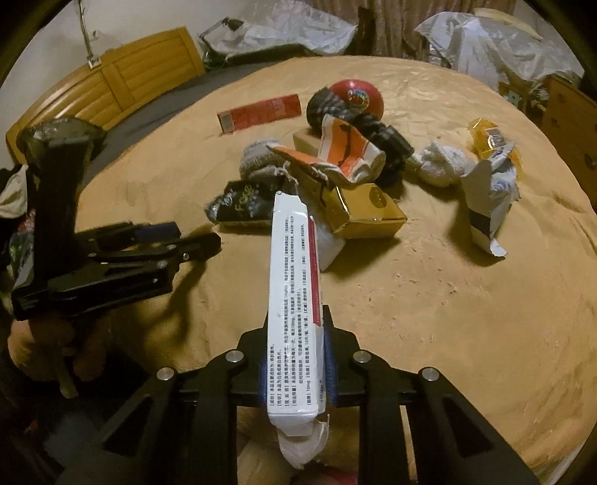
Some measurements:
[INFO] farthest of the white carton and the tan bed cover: tan bed cover
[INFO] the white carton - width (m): 0.021
